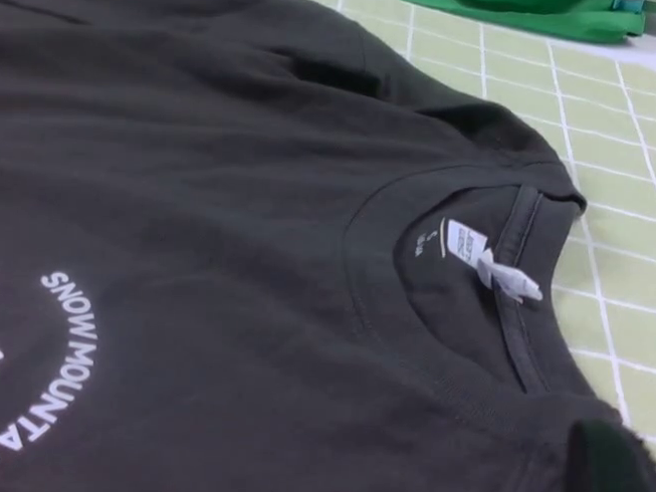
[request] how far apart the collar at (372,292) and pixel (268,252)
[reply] 41 mm
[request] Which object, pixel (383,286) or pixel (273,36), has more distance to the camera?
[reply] Pixel (273,36)
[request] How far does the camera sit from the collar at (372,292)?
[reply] 333 mm
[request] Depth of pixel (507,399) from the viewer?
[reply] 308 mm
